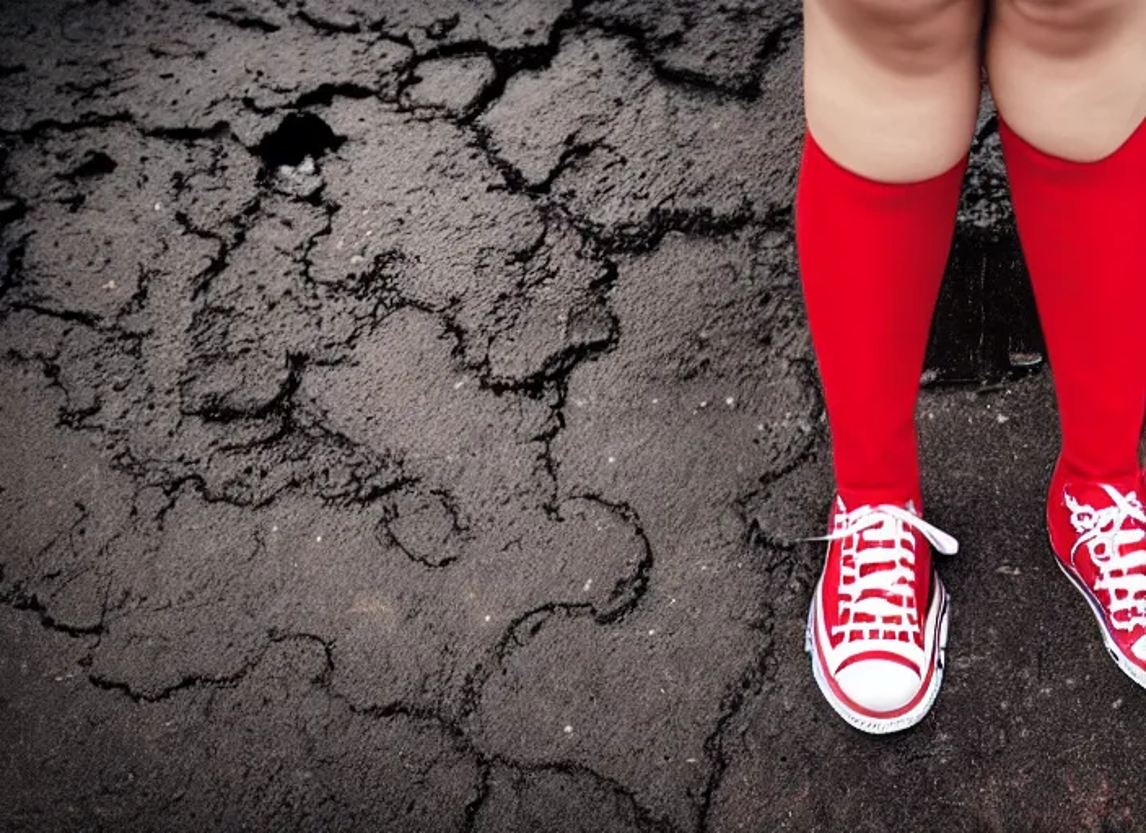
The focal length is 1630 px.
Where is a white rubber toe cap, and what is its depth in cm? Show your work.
Position in the image: (878, 684)
Edges: (835, 680), (918, 689)
Span in the image = sqrt((918 - 835)^2 + (689 - 680)^2) = 83 px
Real span: about 6.1 cm
Distance from the camera = focal length * real span / span in the image = 1630 * 6.1 / 83 = 119.8 cm
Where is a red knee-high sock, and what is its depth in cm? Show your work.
Position in the image: (871, 313)
Edges: (868, 179), (874, 501)
Span in the image = sqrt((874 - 868)^2 + (501 - 179)^2) = 322 px
Real span: about 21.9 cm
Distance from the camera = focal length * real span / span in the image = 1630 * 21.9 / 322 = 110.9 cm
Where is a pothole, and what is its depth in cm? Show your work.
Position in the image: (297, 140)
Edges: (256, 153), (332, 130)
Span in the image = sqrt((332 - 256)^2 + (153 - 130)^2) = 79 px
Real span: about 7.9 cm
Distance from the camera = focal length * real span / span in the image = 1630 * 7.9 / 79 = 163.0 cm
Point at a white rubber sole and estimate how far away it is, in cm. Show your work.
Position in the image: (876, 721)
Edges: (824, 698), (946, 658)
Span in the image = sqrt((946 - 824)^2 + (698 - 658)^2) = 128 px
Real span: about 9.5 cm
Distance from the camera = focal length * real span / span in the image = 1630 * 9.5 / 128 = 121.0 cm
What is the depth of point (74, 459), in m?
1.441
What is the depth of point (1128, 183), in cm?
102.9
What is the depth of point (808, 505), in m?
1.340
